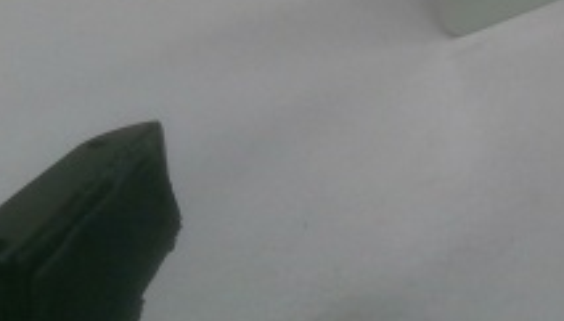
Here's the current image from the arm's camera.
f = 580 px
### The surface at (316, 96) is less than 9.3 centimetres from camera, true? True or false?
false

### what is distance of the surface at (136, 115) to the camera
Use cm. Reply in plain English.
The camera sees the surface at (136, 115) at a depth of 19.6 centimetres.

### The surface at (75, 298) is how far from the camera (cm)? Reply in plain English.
The photo places the surface at (75, 298) at a depth of 7.1 centimetres.

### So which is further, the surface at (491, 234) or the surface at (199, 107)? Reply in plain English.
Of the surface at (491, 234) and the surface at (199, 107), the one with the larger depth is the surface at (199, 107).

